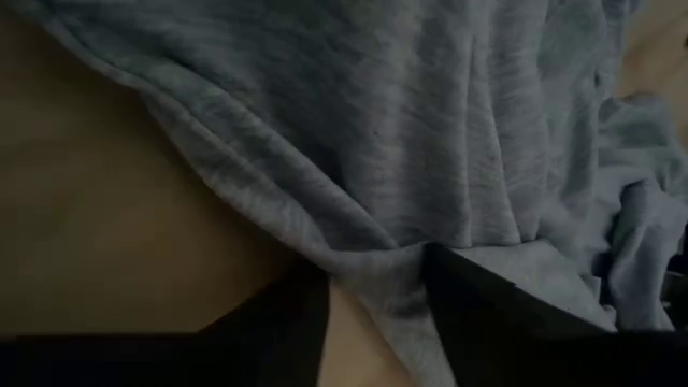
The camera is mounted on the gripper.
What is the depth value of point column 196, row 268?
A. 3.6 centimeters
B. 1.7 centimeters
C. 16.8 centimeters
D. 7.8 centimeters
D.
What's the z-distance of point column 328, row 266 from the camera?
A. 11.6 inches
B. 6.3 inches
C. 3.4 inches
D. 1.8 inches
C.
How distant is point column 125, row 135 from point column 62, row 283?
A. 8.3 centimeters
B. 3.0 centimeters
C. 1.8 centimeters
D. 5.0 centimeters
B.
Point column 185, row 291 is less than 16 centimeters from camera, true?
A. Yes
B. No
A.
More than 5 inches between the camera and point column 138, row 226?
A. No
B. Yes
A.
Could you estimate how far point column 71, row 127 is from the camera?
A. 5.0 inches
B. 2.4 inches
B.
